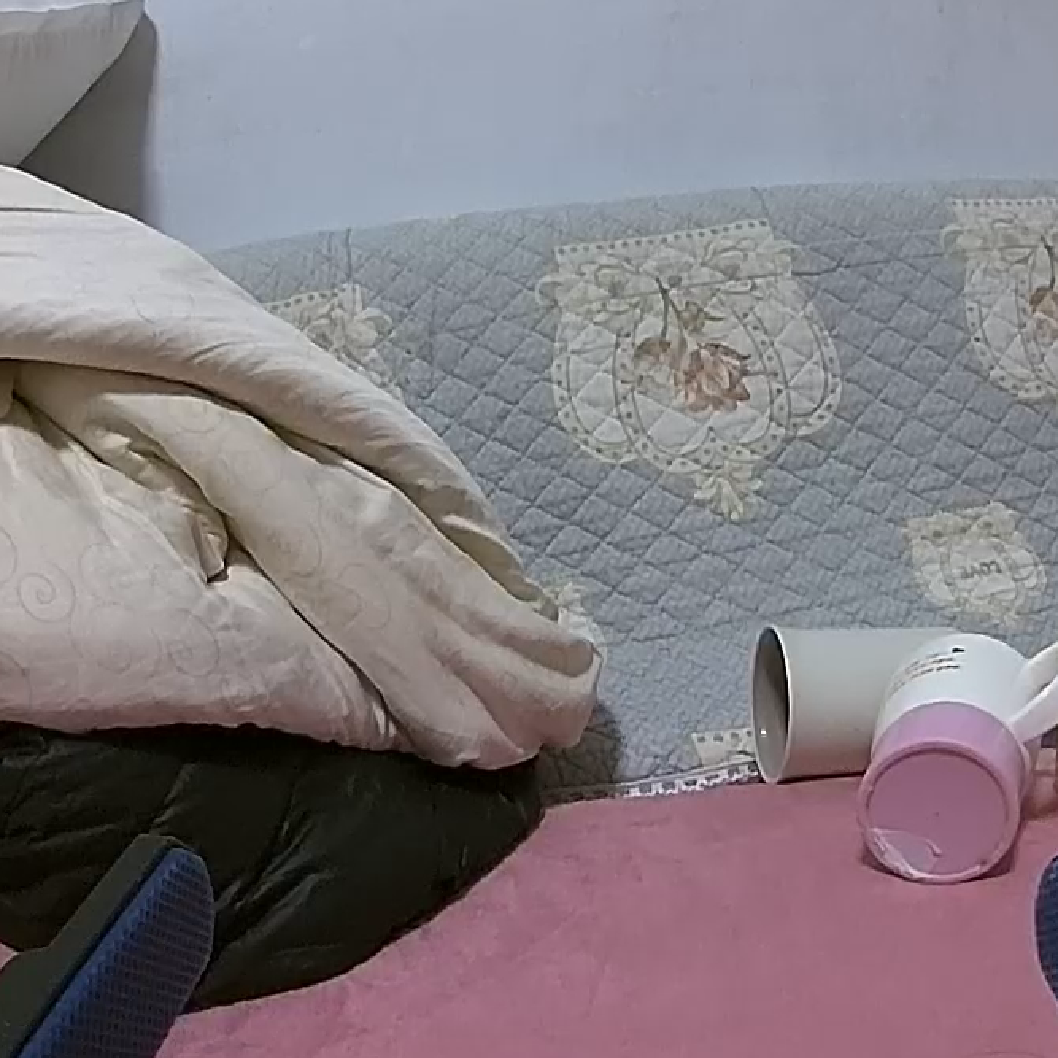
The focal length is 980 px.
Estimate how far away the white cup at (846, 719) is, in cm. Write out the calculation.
True span: about 7.1 cm
Opposite edges: (846, 773), (847, 629)
Apparent span = sqrt((847 - 846)^2 + (773 - 629)^2) = 144 px
Distance = focal length * true span / apparent span = 980 * 7.1 / 144 = 48.3 cm
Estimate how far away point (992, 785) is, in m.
0.337
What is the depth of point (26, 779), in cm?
27.6
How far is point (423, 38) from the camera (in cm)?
68.6
